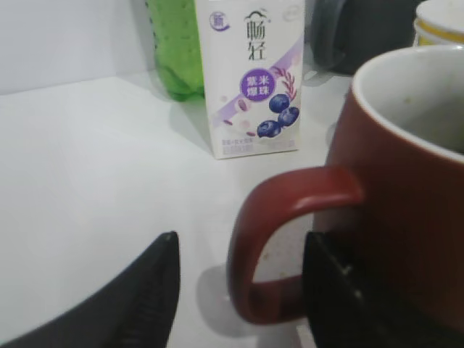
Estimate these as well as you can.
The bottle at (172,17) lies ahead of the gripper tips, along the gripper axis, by 174 mm.
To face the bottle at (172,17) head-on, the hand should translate 46 mm left and 80 mm up.
